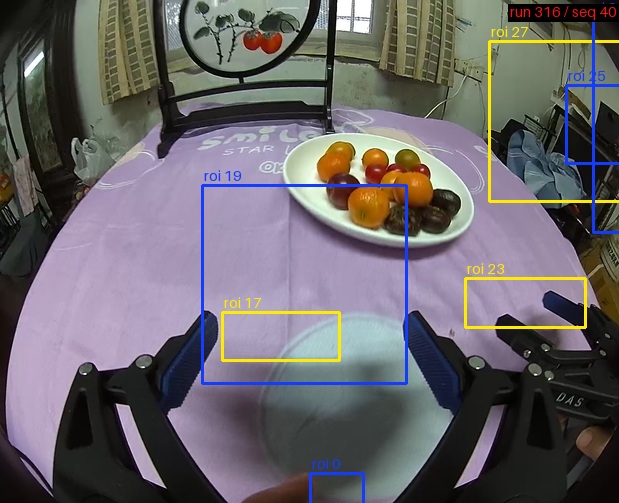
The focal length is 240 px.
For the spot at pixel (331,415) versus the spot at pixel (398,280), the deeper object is the spot at pixel (398,280).
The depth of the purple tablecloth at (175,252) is 22.5cm.
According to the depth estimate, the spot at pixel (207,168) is 33.1cm from the camera.
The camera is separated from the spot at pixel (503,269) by 21.7cm.
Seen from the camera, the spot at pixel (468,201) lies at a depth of 25.7cm.
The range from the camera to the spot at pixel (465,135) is 46.9cm.
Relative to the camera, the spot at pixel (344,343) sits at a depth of 17.4cm.
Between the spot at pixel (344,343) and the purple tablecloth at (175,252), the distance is 19.1cm.
